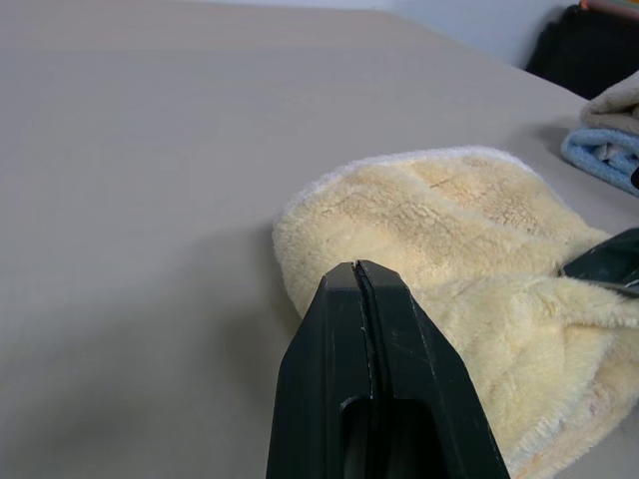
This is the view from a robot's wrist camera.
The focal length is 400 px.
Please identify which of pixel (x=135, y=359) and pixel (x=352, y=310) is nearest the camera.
It's pixel (x=352, y=310).
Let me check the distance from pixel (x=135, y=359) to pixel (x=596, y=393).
Roughly 156 mm in a straight line.
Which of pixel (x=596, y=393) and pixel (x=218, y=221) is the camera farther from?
That's pixel (x=218, y=221).
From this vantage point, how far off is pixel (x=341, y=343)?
Close to 65 mm.
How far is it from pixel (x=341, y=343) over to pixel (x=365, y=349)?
Around 4 mm.
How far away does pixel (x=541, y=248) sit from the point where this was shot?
Roughly 159 mm from the viewpoint.
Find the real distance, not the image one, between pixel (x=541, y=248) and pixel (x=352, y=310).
Approximately 122 mm.
